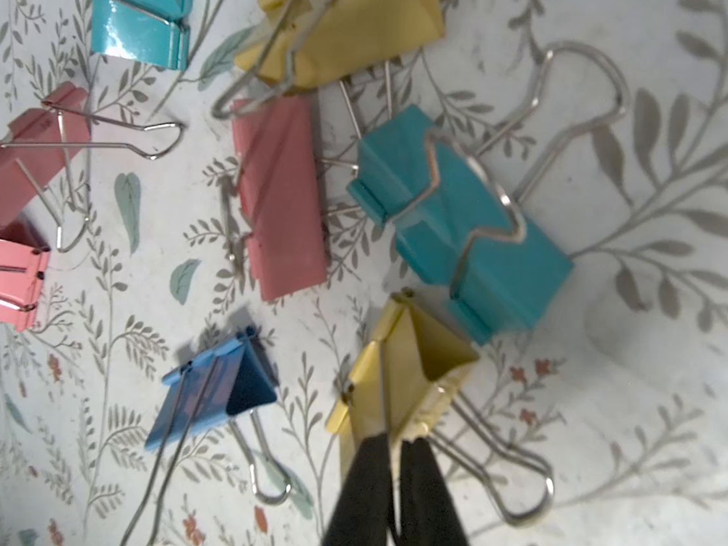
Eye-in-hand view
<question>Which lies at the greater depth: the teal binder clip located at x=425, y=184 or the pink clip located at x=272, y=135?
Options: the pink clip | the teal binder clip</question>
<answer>the pink clip</answer>
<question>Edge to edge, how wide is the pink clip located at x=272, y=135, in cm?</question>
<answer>2.1 cm</answer>
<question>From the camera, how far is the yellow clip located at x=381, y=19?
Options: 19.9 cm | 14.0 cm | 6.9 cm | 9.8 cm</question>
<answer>9.8 cm</answer>
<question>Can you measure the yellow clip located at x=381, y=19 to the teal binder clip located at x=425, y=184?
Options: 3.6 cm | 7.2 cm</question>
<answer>3.6 cm</answer>
